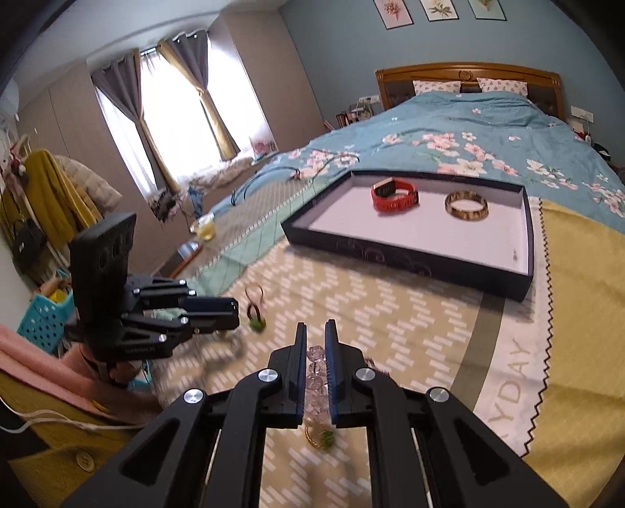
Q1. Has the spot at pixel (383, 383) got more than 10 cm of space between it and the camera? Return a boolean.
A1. False

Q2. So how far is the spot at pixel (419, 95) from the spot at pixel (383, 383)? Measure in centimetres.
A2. approx 222.0 cm

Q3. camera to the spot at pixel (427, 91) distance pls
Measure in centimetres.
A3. It's roughly 143.9 cm from the lens.

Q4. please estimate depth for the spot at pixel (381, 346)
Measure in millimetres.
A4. Roughly 178 mm from the viewpoint.

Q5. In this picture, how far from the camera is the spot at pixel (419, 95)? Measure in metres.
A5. 1.465 m or so.

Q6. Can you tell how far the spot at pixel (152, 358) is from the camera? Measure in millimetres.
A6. Depth: 146 mm.

